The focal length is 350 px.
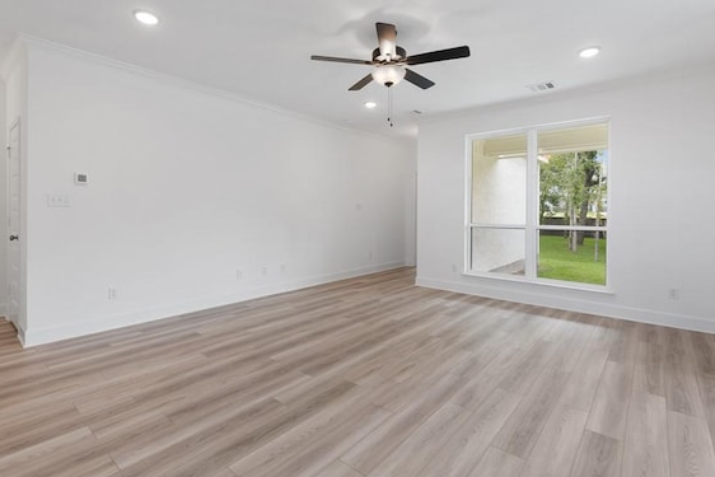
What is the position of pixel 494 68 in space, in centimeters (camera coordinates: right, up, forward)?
(147, 184, 374)

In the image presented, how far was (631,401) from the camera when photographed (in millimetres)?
2381

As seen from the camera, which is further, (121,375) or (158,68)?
(158,68)

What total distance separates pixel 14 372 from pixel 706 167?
6.65 meters

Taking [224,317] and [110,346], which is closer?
[110,346]

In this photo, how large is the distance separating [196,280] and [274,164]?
2013 millimetres

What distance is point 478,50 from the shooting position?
11.0 feet

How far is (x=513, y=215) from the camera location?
5.27 m

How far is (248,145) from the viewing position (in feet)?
16.4

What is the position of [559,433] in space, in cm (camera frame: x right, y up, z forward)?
(114, -110, 203)

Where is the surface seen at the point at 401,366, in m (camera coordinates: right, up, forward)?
(0.36, -1.04, 2.90)

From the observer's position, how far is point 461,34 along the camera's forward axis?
3.06 metres

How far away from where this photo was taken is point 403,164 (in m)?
8.06

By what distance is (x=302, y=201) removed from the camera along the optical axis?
5851mm

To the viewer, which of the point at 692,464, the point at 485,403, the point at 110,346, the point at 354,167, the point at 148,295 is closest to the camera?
the point at 692,464

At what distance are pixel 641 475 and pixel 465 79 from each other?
12.5 feet

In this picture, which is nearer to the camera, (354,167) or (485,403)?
(485,403)

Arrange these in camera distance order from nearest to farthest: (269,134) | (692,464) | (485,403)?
(692,464)
(485,403)
(269,134)

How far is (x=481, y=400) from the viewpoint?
7.85ft

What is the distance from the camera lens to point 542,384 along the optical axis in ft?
8.55

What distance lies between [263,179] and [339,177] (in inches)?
65.3

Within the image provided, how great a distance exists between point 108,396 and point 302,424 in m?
1.41

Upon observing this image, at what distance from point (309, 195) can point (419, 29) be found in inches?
136
